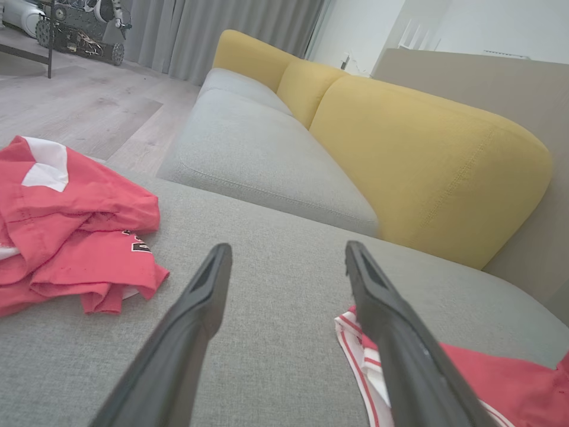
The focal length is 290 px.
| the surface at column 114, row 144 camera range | 132.3 cm |
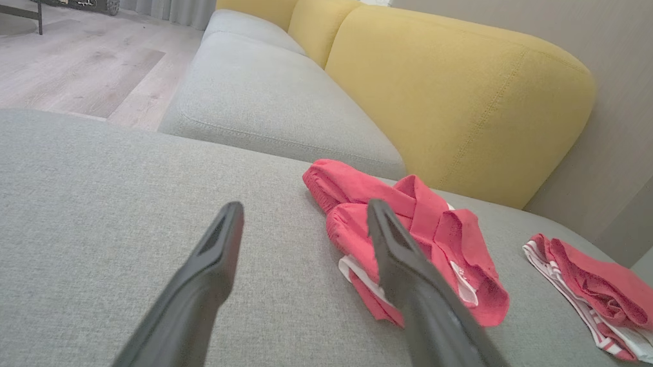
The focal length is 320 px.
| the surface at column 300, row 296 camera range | 25.2 cm |
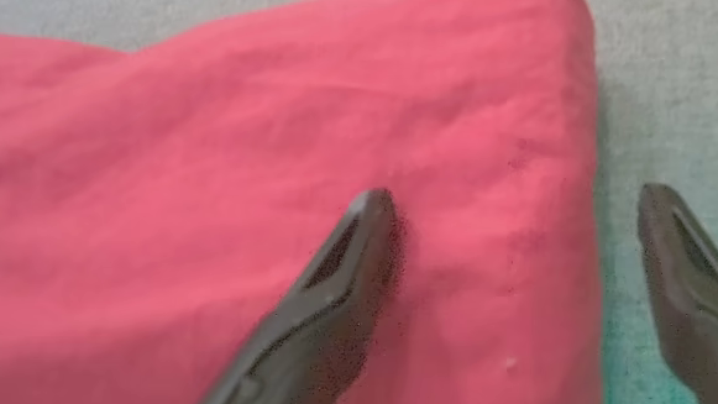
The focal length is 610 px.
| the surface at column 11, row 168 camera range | 13.9 cm |
